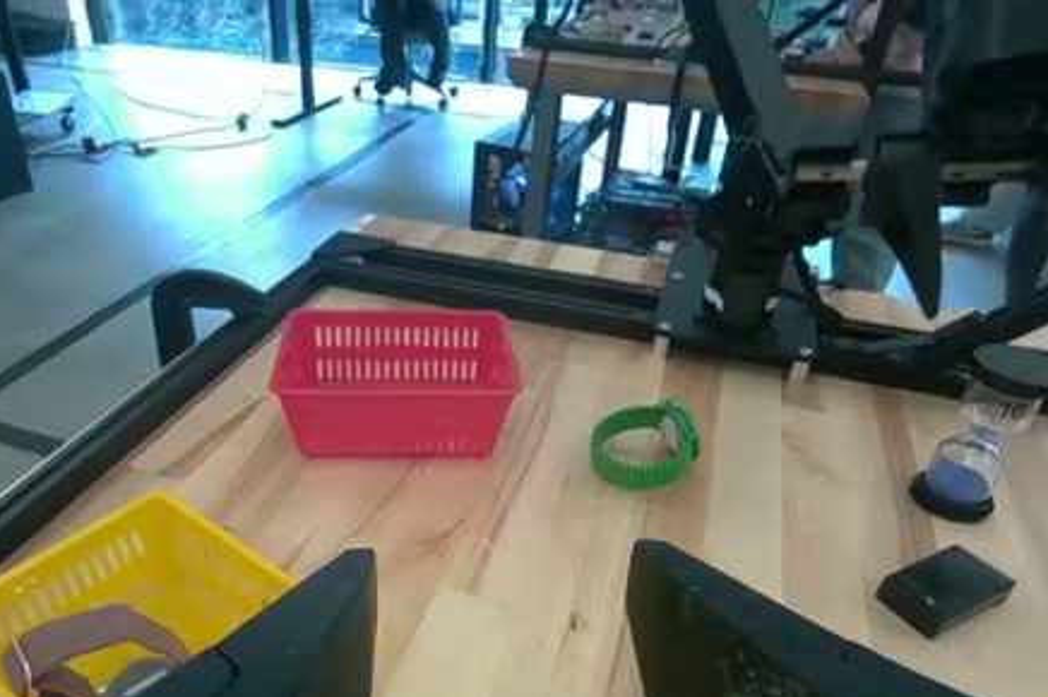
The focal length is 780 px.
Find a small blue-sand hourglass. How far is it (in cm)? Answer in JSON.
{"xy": [1020, 376], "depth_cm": 43.1}
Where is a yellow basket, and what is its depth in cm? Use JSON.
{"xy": [155, 561], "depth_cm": 38.8}
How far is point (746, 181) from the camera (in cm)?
55.6
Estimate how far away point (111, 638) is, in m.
0.31
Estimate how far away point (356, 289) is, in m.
0.72
